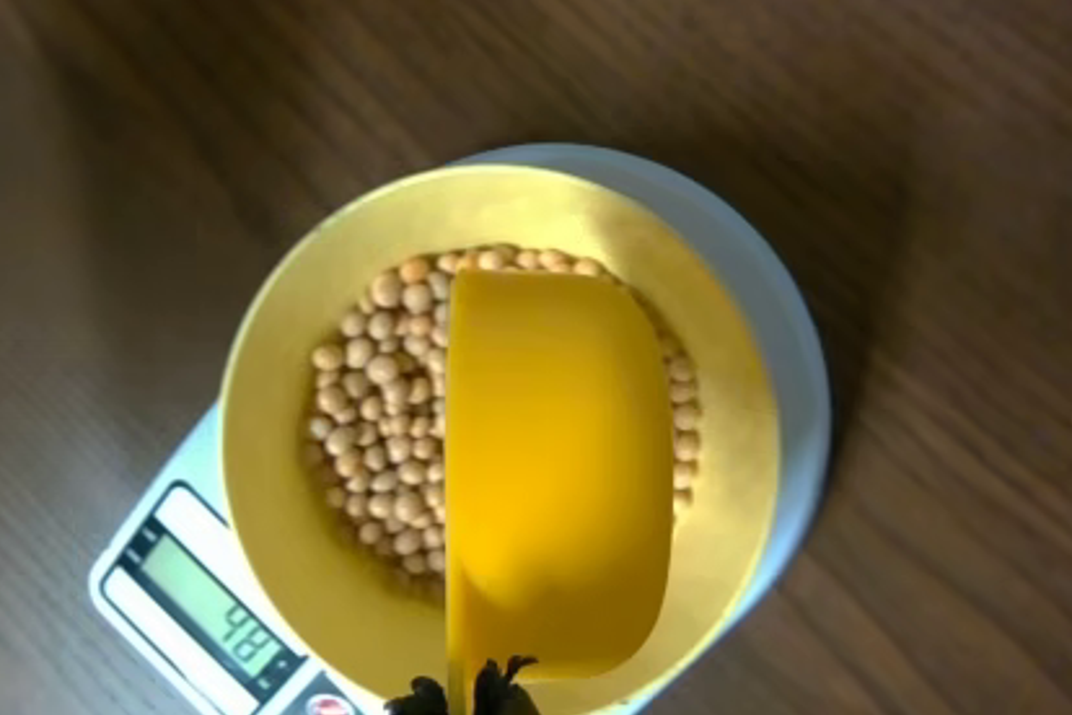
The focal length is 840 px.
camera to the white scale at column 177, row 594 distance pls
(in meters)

0.270 m

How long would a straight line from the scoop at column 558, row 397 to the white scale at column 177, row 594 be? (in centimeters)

19.4 cm

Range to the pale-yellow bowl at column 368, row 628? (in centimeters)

20.2 cm

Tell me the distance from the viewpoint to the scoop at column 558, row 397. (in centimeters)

11.1 cm

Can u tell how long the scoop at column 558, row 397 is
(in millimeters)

57 mm

